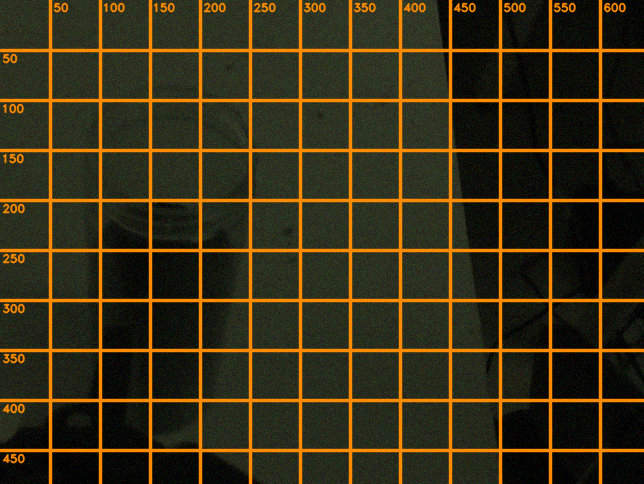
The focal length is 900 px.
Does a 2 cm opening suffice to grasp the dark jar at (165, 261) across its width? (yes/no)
No
